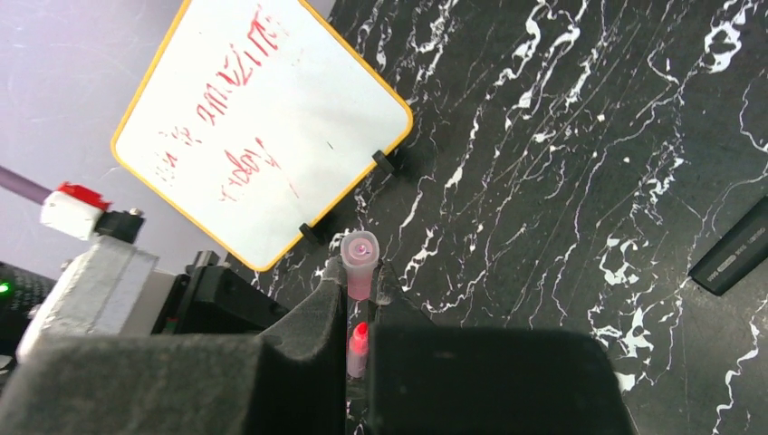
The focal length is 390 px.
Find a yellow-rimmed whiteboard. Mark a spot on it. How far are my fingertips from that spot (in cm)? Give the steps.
Where the fingertips would meet: pixel (363, 268), depth: about 14.9 cm
Yellow-rimmed whiteboard: pixel (263, 117), depth: about 48.0 cm
Ahead = object depth - fingertip depth = 48.0 - 14.9 = 33.1 cm
Right of the fingertips: about -14.1 cm
Down from the fingertips: about -14.5 cm
Straight-line distance = sqrt(ahead^2 + right^2 + down^2) = sqrt(33.1^2 + (-14.1)^2 + (-14.5)^2) = 38.8 cm
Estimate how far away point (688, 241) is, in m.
0.302
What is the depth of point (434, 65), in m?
0.505
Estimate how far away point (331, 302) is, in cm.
9.8
